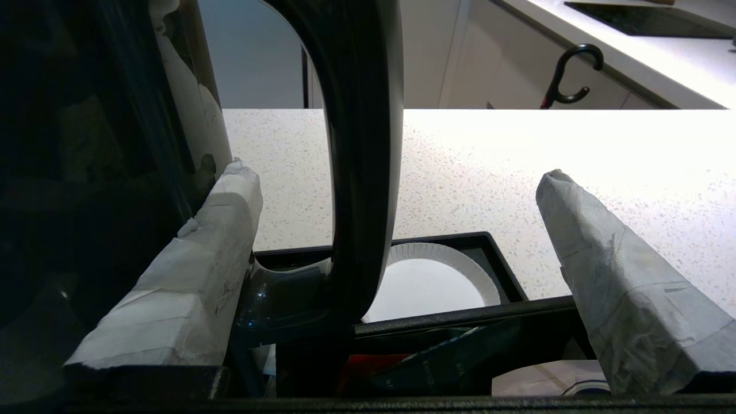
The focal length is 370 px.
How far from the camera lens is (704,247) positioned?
0.35 metres

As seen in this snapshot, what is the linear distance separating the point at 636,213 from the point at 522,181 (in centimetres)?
11.8

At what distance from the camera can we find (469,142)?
44.9cm

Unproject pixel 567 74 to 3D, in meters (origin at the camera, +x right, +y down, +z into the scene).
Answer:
(0.523, -0.352, 0.967)

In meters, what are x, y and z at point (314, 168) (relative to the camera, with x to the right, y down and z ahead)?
(-0.055, -0.039, 0.368)

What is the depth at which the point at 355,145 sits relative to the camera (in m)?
0.09

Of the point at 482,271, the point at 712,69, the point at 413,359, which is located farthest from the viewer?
the point at 712,69

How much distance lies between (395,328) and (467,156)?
0.30 meters

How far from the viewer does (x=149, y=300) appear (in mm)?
72

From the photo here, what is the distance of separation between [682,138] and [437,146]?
1.234ft

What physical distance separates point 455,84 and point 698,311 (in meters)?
1.73

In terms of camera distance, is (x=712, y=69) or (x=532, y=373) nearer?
(x=532, y=373)

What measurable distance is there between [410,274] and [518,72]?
1.18 m

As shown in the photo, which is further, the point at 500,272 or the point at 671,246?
the point at 671,246

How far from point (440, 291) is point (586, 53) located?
0.90m

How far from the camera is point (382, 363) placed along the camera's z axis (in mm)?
152

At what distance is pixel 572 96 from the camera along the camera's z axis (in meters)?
0.92

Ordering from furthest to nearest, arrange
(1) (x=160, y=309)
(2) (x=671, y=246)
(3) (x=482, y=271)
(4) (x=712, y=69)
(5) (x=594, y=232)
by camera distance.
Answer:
(4) (x=712, y=69)
(2) (x=671, y=246)
(3) (x=482, y=271)
(5) (x=594, y=232)
(1) (x=160, y=309)

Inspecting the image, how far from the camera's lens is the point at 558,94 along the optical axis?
910 mm

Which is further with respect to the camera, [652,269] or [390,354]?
[390,354]

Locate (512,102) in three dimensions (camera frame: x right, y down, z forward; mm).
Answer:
(493, -366, 1277)

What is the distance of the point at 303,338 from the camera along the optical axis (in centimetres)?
14.9

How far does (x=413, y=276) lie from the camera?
0.28m
